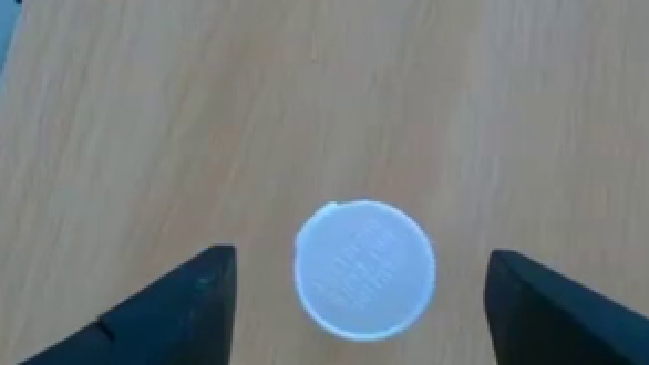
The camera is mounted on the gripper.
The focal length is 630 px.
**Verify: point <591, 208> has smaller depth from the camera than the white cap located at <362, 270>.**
no

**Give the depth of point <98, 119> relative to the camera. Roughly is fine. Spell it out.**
nineteen centimetres

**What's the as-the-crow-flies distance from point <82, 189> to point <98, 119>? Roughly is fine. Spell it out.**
two centimetres

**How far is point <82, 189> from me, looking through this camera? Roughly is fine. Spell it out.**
nineteen centimetres

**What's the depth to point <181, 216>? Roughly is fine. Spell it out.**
eighteen centimetres

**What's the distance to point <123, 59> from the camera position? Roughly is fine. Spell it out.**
nineteen centimetres

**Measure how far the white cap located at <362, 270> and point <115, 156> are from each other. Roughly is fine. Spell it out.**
ten centimetres

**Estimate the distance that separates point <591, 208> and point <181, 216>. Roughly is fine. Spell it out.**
twelve centimetres

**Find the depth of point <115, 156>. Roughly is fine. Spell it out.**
nineteen centimetres

